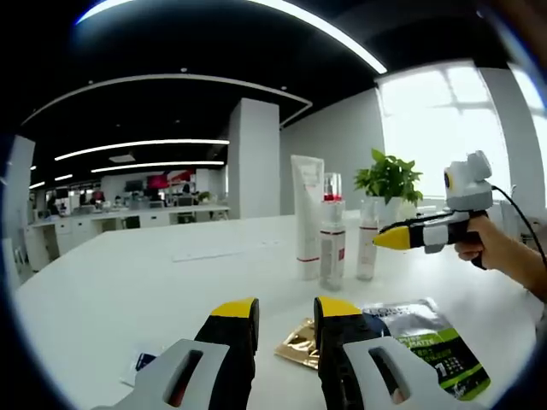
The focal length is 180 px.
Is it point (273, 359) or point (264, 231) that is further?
point (264, 231)

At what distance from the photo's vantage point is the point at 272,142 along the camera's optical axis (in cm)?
283.4

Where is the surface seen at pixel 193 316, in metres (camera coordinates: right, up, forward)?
(-0.094, -0.109, 0.155)

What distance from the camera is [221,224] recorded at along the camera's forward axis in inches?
30.78

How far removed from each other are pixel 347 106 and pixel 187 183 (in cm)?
405.7

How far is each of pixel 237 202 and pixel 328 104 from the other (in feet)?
7.527

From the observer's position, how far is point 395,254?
338 mm

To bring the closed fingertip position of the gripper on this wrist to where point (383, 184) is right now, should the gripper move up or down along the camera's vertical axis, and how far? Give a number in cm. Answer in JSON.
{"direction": "up", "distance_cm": 19.4}

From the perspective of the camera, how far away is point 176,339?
0.374ft

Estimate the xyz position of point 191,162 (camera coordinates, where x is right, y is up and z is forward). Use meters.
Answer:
(-2.382, 1.389, 4.234)

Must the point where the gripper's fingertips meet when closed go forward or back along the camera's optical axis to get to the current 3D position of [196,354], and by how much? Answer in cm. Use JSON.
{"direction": "back", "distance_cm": 7.5}

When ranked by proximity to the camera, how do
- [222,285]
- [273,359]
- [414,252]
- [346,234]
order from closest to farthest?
1. [273,359]
2. [222,285]
3. [414,252]
4. [346,234]

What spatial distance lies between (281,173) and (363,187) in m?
2.961

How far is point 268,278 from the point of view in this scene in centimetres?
26.4

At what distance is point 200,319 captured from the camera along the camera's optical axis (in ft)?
0.500

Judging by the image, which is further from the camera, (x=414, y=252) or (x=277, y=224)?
(x=277, y=224)

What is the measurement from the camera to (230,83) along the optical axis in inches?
85.11

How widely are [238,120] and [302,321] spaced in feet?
10.120

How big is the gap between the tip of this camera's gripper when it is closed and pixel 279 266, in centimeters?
19.2

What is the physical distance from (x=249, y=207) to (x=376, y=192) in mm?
2163

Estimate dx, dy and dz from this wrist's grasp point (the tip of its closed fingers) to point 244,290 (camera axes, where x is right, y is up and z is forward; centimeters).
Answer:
(-4.6, -5.0, 9.8)

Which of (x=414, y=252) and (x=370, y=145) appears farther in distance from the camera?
(x=370, y=145)

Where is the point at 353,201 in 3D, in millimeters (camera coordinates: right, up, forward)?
(1031, 200, 2459)

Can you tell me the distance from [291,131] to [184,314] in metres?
3.856

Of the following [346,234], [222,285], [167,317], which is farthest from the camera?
[346,234]

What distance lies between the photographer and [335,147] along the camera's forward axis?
104.66 inches

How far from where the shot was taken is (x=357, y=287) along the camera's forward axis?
8.72 inches
